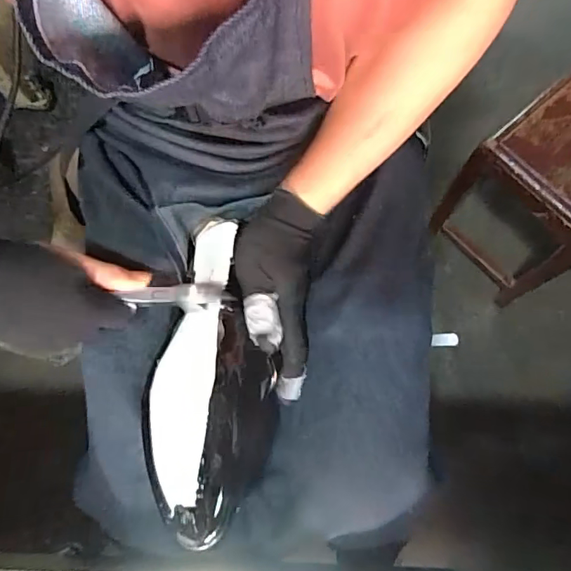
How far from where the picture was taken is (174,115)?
0.442m

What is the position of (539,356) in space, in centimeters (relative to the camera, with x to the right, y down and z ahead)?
(59.0, 16.4, 113.2)

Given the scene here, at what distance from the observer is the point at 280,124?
419 millimetres

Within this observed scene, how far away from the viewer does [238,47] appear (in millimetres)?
248

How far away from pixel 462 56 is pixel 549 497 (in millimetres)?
1041

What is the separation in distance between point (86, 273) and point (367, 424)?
24.2 cm

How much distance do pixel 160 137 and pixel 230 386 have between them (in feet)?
0.795

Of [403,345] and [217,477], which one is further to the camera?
[403,345]

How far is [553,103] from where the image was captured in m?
0.791

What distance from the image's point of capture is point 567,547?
101.2 cm

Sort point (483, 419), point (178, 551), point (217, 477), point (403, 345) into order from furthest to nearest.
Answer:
point (483, 419)
point (403, 345)
point (178, 551)
point (217, 477)

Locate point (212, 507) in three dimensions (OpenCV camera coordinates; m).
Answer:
(-0.048, 0.144, 0.318)

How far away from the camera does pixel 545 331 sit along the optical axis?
112.7 centimetres

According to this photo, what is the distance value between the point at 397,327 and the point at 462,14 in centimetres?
24.6

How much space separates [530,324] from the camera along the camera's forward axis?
1.121 metres

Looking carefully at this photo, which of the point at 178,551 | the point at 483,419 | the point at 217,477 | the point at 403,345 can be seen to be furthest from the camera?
the point at 483,419

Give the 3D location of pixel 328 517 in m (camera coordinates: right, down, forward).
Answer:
(0.032, 0.174, 0.365)

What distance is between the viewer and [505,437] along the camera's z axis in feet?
3.653

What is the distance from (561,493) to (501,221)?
610 mm

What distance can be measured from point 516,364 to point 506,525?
0.347 meters

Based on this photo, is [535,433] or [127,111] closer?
[127,111]

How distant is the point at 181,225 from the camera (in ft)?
1.474

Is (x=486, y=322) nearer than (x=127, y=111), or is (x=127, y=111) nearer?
(x=127, y=111)
